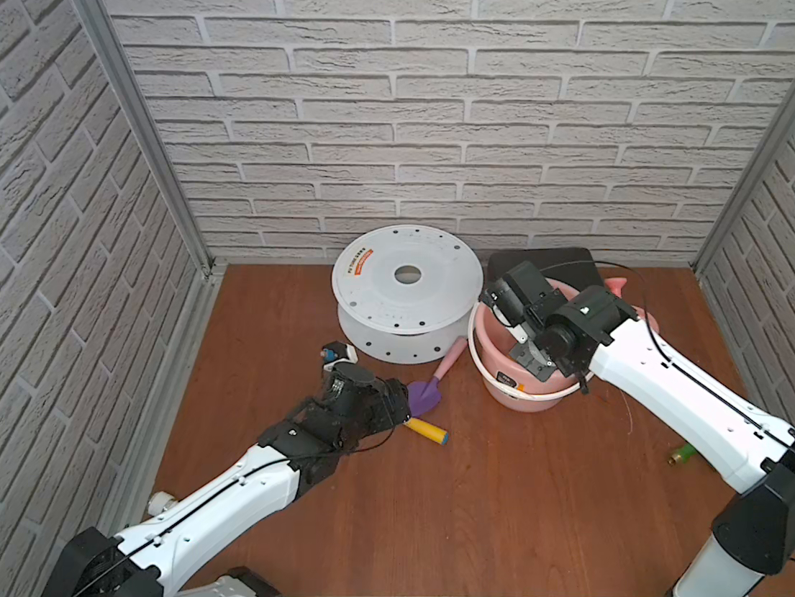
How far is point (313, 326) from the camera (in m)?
1.106
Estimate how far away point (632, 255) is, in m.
1.252
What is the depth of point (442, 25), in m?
0.855
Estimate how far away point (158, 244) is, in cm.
107.1
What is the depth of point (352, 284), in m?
1.060
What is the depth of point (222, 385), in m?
1.021
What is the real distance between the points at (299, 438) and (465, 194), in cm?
69.2
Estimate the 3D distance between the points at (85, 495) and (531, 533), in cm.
73.0
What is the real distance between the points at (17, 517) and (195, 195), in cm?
67.7
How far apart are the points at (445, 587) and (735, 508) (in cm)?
48.3
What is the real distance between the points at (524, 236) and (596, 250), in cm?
17.4
